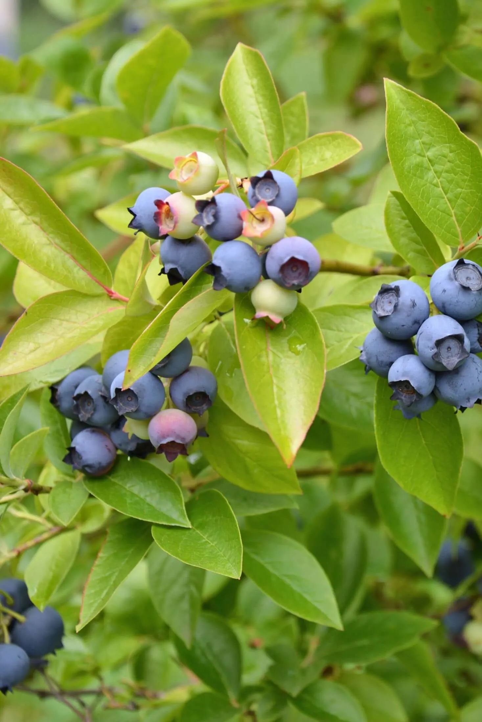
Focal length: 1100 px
What's the green leaf at x=282, y=372's width (cm)?
2.0 cm
Any idea how wide the blueberry at x=400, y=309 is?
A: 4.8 cm
B: 8.4 cm
C: 2.7 cm
D: 1.5 cm
D: 1.5 cm
What's the distance from my viewpoint to the blueberry at x=400, y=309?
A: 19.5 cm
B: 27.6 cm
C: 39.2 cm
D: 13.7 cm
B: 27.6 cm
I'm about to grab the cluster of blueberries at x=229, y=226. How wide is it?
A: 4.7 cm
B: 3.3 cm
A: 4.7 cm
How long is the green leaf at x=282, y=372 from one end to the other?
A: 28.0 cm
B: 4.4 cm
C: 8.2 cm
D: 15.1 cm
B: 4.4 cm
